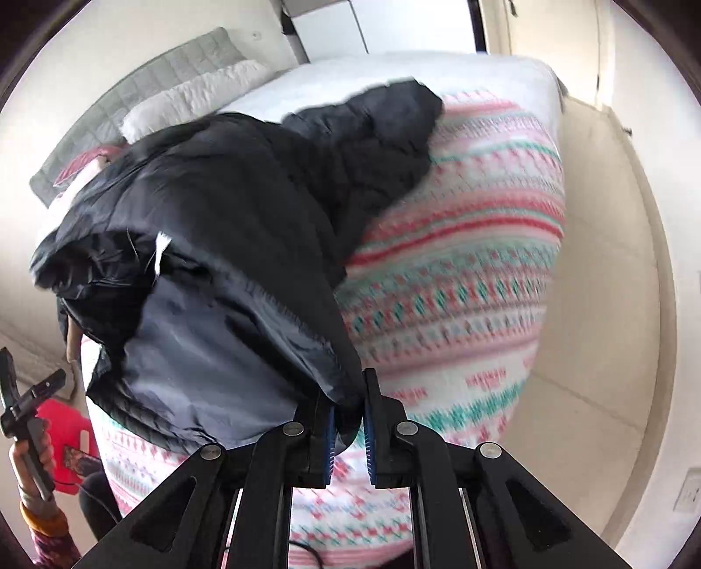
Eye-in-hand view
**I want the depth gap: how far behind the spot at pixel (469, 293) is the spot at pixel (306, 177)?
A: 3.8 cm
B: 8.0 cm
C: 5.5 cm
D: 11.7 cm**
A

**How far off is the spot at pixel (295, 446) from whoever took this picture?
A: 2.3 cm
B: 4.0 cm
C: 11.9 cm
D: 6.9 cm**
D

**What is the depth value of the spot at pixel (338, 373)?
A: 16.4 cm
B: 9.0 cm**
B

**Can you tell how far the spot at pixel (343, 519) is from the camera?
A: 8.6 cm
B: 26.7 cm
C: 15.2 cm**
C

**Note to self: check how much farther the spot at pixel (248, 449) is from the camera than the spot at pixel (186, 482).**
2.0 cm

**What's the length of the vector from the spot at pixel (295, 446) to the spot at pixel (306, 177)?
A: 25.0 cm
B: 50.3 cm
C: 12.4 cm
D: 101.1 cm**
A

